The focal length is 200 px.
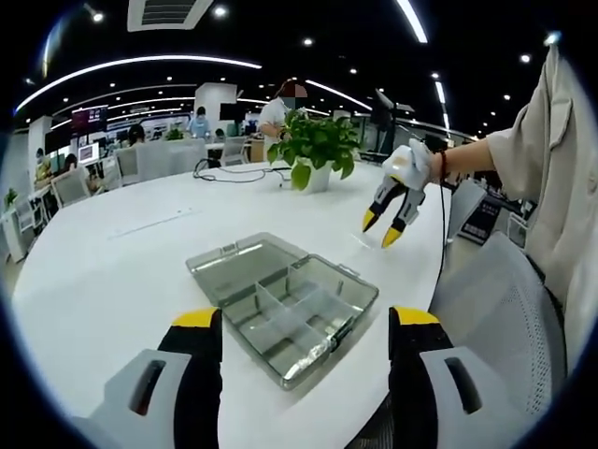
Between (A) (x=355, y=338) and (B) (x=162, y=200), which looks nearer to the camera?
(A) (x=355, y=338)

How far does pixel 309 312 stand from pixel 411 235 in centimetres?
39.0

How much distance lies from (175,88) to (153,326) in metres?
6.554

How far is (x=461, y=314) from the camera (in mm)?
183

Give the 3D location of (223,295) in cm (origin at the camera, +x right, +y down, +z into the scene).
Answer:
(-10.0, 9.0, 22.0)

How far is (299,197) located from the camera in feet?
2.202

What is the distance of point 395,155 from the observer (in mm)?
279

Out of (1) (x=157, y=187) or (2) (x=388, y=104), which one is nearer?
(1) (x=157, y=187)

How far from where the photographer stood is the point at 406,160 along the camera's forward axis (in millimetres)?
266

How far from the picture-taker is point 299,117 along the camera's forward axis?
0.684 meters

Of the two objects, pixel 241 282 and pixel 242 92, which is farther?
pixel 242 92

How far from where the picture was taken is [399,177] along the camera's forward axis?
277 mm

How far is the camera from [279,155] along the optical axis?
2.221ft

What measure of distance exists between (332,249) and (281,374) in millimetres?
289

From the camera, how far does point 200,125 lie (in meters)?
3.096

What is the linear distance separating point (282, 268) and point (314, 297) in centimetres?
5.7

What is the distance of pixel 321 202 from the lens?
25.37 inches

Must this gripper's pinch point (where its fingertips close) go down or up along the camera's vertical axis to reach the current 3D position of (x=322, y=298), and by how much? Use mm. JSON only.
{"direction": "down", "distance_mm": 33}

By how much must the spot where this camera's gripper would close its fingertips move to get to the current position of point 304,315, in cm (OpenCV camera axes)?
(-0.3, 6.3, 12.3)

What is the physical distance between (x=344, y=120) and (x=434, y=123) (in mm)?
5701

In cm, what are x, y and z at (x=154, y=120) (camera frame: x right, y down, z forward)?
(-448.2, -310.0, 402.8)

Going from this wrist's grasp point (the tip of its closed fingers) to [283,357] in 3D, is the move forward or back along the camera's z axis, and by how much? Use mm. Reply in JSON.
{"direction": "forward", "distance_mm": 64}

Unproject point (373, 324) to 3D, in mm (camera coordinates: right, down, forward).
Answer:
(94, 137, 230)

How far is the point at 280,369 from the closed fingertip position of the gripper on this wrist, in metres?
0.111

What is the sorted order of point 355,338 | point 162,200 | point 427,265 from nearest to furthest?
point 355,338 < point 427,265 < point 162,200

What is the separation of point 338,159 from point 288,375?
0.671 metres

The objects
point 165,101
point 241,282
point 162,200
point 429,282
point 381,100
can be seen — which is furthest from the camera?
point 165,101
